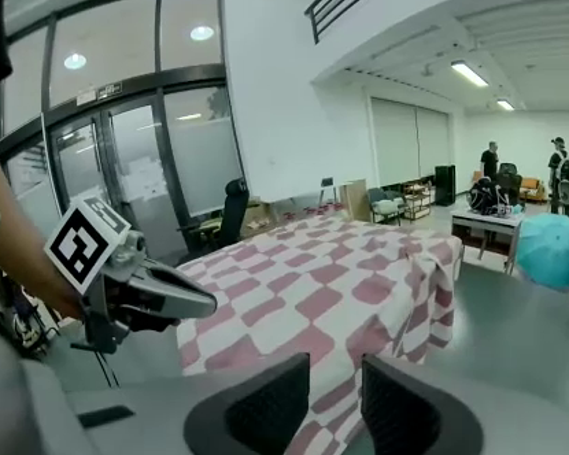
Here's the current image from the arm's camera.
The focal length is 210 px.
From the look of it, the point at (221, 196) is 3.1 m from the camera.
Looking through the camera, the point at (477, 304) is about 1.0 m away.
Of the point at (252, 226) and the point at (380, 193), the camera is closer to the point at (252, 226).
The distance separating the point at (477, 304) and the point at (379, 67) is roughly 3.8 m.
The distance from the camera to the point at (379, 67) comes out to 2.9 m.
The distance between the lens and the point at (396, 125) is 3.9 m.
